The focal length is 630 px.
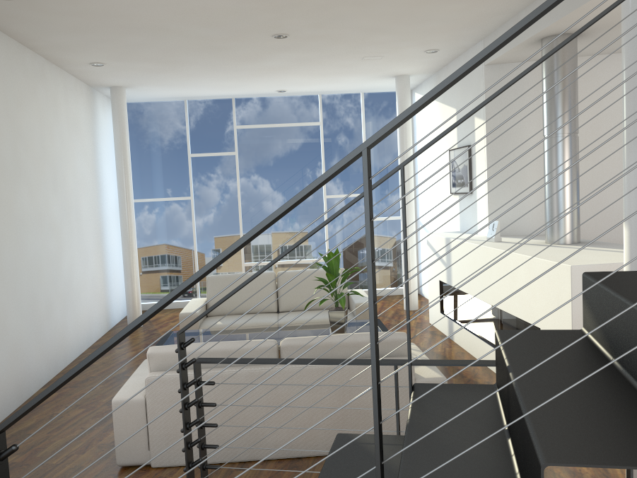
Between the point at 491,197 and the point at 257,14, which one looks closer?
the point at 257,14

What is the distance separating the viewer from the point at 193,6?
3717mm

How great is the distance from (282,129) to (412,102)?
155 centimetres

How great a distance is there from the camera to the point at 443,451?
4.64ft

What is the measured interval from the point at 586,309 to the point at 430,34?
344 centimetres

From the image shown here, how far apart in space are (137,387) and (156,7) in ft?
7.20

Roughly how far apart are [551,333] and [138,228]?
6149 millimetres

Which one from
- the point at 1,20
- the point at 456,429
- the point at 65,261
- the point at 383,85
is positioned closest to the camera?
the point at 456,429

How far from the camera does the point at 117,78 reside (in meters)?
5.75

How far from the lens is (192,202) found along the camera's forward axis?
7276mm

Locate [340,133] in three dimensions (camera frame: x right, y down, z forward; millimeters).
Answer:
(257, -1236, 7397)

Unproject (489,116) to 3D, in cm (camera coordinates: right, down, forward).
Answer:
(136, -97, 501)

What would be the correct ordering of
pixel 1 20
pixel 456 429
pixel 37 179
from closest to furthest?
pixel 456 429 < pixel 1 20 < pixel 37 179

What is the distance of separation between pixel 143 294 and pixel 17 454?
4.19 meters

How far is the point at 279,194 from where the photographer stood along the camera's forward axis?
7.39 meters

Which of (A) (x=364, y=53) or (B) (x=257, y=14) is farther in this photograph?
(A) (x=364, y=53)

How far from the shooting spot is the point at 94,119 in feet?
20.1

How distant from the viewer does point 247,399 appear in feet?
9.68

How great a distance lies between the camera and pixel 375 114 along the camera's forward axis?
7416mm

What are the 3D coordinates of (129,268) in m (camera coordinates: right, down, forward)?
(-1.89, 0.29, 6.25)

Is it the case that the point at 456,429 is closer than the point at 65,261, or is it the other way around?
the point at 456,429

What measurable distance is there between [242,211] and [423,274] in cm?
224

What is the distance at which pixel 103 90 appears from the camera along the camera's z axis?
6.28m
